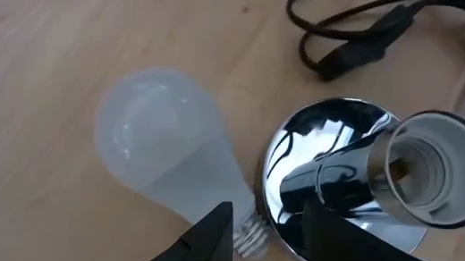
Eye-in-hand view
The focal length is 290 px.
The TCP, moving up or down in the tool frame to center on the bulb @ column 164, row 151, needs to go 1.8 centimeters up.
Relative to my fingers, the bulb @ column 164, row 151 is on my left.
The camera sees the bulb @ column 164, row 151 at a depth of 12.3 centimeters.
